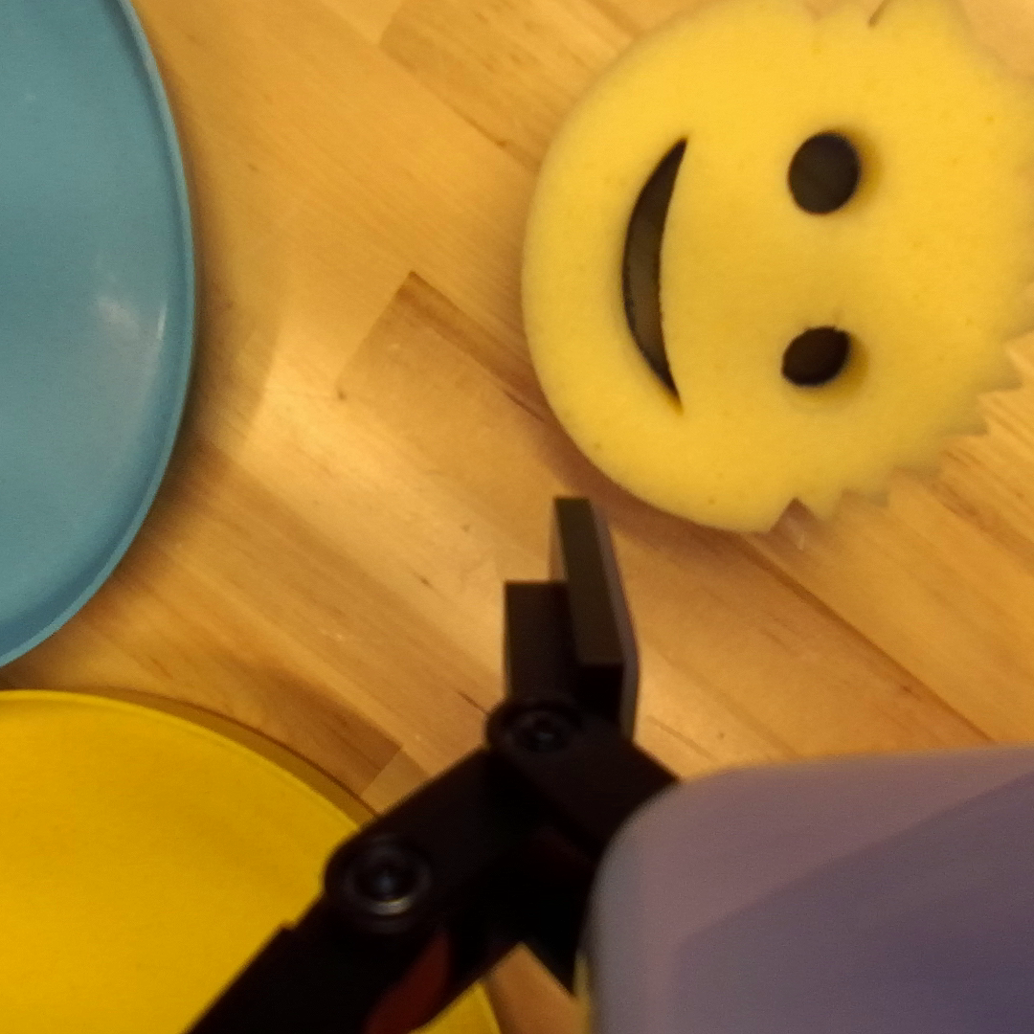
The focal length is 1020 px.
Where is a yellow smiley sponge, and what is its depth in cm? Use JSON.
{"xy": [845, 134], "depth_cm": 19.4}
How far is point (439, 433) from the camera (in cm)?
26.2
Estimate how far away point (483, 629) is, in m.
0.274
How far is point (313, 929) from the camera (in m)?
0.093
